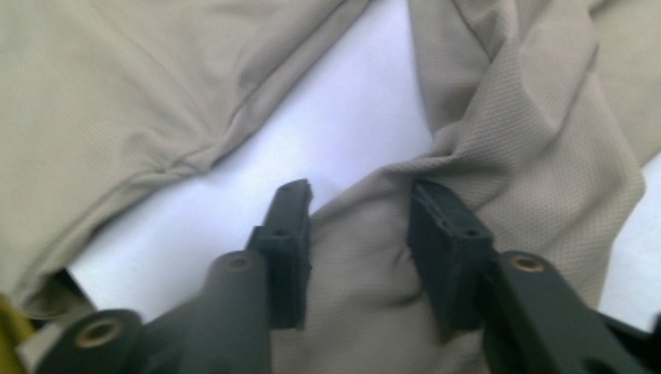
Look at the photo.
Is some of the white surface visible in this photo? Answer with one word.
Yes
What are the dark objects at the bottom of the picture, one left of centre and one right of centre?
They are the black jaws of the gripper.
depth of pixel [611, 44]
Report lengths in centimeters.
about 12.7 cm
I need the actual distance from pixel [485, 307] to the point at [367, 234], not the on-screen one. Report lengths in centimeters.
about 3.6 cm
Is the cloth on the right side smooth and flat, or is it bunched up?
The cloth on the right is bunched up into folds.
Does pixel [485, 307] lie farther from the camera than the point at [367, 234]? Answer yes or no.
no
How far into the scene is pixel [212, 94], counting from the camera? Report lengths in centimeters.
about 13.0 cm
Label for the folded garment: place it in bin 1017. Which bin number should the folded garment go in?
The folded garment should go in bin 1017.
